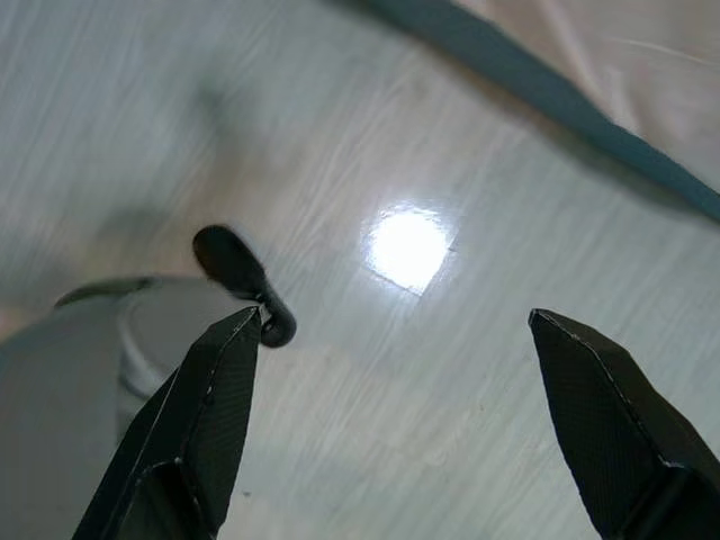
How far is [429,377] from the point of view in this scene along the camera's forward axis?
26.02 inches

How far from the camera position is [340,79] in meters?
0.567

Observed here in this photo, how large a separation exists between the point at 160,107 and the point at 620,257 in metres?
0.647

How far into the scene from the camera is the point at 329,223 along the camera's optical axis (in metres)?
0.602

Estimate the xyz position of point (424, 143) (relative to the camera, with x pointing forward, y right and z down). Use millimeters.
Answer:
(594, 84, -158)

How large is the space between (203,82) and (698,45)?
491mm

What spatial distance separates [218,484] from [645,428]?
71 mm

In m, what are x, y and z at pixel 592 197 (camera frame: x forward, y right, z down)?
(0.627, 0.320, -0.093)

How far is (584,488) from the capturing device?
84 millimetres

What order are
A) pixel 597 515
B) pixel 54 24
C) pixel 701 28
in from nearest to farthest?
1. pixel 597 515
2. pixel 701 28
3. pixel 54 24

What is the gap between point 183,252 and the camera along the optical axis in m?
0.583

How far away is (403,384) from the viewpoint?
26.05 inches

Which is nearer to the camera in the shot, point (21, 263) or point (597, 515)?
point (597, 515)

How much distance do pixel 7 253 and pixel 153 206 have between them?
189 millimetres

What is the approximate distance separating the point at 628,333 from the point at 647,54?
1.562 ft

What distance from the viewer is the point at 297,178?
58.7 cm

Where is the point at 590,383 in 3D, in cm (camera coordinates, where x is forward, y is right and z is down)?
(8.5, 4.3, 2.2)

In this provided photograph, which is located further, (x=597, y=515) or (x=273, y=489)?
(x=273, y=489)

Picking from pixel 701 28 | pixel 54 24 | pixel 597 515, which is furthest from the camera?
pixel 54 24

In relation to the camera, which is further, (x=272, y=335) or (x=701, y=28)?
(x=272, y=335)

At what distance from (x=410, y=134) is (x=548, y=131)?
0.185 meters

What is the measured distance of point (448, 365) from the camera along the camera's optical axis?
65.8cm

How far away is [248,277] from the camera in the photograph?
1.610 ft
